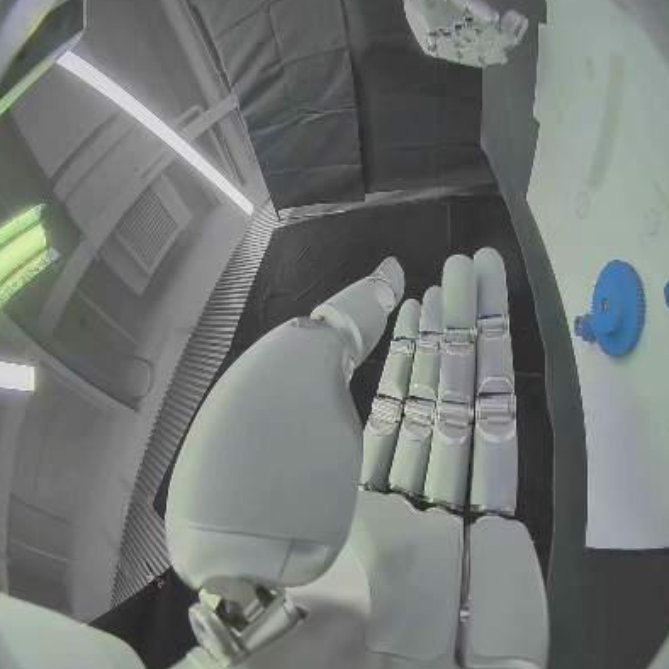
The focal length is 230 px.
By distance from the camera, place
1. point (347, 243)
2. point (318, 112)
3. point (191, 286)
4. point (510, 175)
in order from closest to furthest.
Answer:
point (510, 175), point (318, 112), point (347, 243), point (191, 286)

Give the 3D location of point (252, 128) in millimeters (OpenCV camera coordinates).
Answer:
(-408, -822, 953)

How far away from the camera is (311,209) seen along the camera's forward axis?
151.5 centimetres

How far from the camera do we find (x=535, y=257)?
0.877 feet

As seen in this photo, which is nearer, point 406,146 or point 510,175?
point 510,175

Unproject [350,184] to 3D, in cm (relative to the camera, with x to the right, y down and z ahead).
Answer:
(8.5, -66.3, 118.7)

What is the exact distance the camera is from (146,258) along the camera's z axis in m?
1.537

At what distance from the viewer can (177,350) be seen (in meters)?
1.481

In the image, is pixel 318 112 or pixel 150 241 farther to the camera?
pixel 150 241

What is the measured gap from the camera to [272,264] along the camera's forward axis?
137.9 centimetres

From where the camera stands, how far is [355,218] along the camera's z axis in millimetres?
1314

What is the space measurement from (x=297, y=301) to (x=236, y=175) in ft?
5.957

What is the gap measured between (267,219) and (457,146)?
1.378m

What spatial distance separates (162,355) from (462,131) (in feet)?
7.170

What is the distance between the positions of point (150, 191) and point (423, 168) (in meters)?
2.053

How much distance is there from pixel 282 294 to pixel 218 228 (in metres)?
1.217

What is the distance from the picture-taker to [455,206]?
1.105 meters

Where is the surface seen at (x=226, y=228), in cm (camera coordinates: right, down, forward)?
(-96.2, -77.0, 189.0)

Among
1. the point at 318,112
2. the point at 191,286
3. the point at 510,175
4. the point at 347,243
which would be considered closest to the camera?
the point at 510,175

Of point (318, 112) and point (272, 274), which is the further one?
point (272, 274)

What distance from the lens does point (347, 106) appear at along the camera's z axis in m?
0.872

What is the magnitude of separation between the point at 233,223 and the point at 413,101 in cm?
163.4

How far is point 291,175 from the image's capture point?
116.3cm
